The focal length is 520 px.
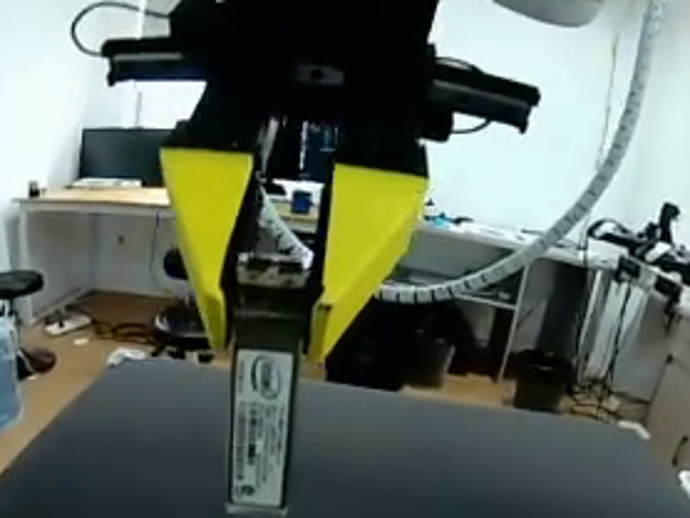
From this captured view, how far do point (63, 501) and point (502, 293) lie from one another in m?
2.498

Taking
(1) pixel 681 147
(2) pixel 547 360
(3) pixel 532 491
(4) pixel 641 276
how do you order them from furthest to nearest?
1. (1) pixel 681 147
2. (2) pixel 547 360
3. (4) pixel 641 276
4. (3) pixel 532 491

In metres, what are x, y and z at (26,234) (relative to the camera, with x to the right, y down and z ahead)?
(-1.709, -0.236, 2.483)

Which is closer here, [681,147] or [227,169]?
[227,169]

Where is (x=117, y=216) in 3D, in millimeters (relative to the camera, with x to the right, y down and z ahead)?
(-1398, -324, 3068)

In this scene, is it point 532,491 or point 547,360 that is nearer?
point 532,491

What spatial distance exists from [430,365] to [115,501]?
7.032 feet

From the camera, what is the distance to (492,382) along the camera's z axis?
2572mm

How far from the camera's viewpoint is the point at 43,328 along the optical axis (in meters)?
2.535

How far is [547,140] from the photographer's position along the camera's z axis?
9.217 ft

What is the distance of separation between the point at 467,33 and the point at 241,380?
10.013 ft

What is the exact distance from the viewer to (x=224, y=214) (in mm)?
147

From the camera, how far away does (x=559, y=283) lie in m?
2.685

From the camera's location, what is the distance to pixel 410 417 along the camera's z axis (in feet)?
1.795

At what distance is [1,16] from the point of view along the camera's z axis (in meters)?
2.007

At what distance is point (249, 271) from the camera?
0.453ft

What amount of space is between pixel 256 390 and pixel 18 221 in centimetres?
289.0

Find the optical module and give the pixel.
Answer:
[264,427]
